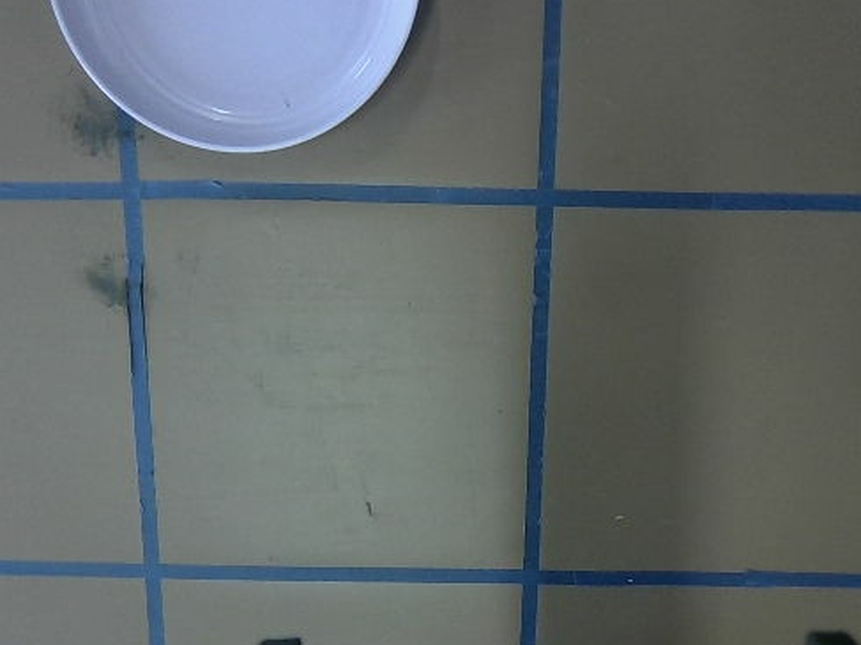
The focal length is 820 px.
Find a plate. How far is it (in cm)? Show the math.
Pixel: (237, 41)
Endpoints: (69, 43), (403, 43)
Size in the image = 403 − 69 = 334 px
Real size ≈ 17.8 cm
Depth = focal length × real size / size in the image = 820 × 17.8 / 334 = 43.7 cm
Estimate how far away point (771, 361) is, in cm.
50.0
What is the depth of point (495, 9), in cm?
45.9
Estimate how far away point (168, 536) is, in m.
0.520
